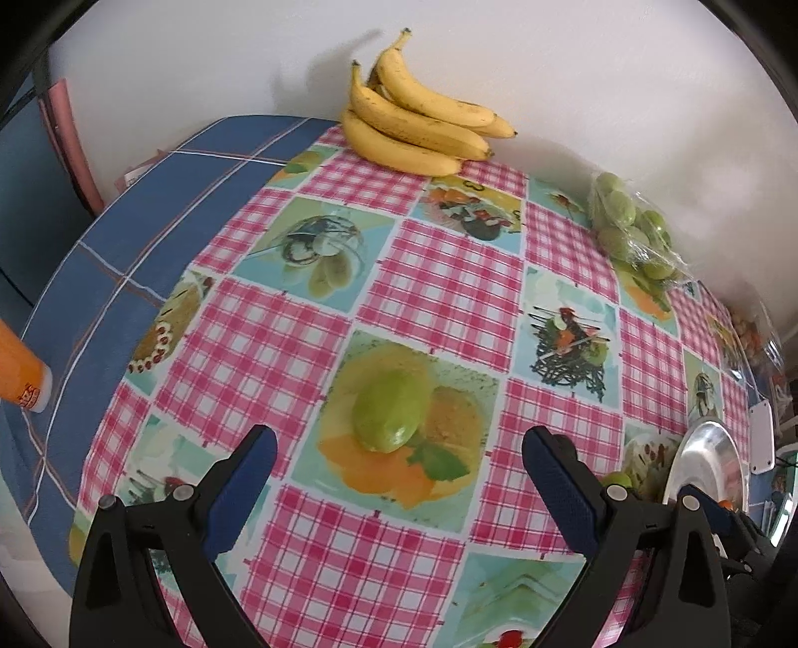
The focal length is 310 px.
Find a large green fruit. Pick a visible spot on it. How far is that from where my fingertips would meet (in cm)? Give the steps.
Where the fingertips would meet: pixel (397, 422), depth ≈ 13.1 cm
Large green fruit: pixel (389, 410), depth ≈ 16.4 cm
Forward = object depth − fingertip depth = 16.4 − 13.1 = 3.3 cm
Right of the fingertips ≈ -0.4 cm
Down from the fingertips ≈ 0.2 cm
Distance = √(forward² + right² + down²) = √(3.3² + (-0.4)² + 0.2²) = 3.3 cm
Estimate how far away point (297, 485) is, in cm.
16.7
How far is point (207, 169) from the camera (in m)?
0.306
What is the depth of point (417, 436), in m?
0.190
